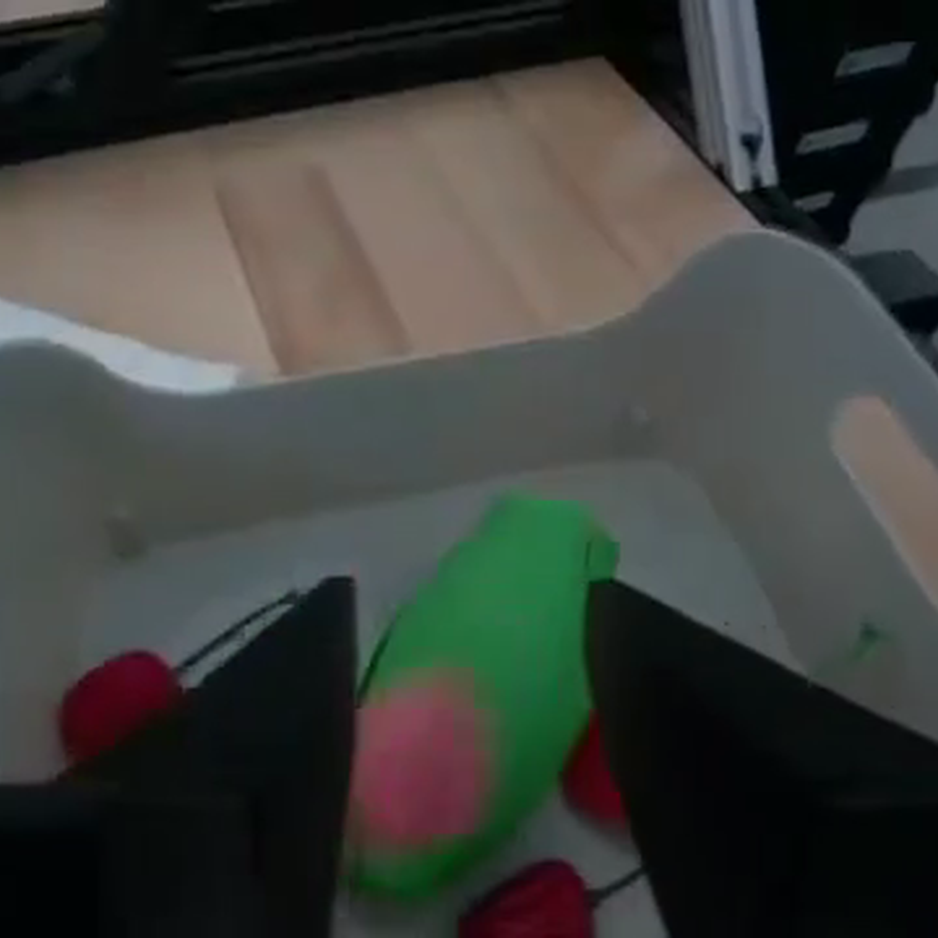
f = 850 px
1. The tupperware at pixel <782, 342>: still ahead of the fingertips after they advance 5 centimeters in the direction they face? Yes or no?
Yes
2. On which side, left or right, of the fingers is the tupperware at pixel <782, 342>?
Right for the tupperware at pixel <782, 342>.
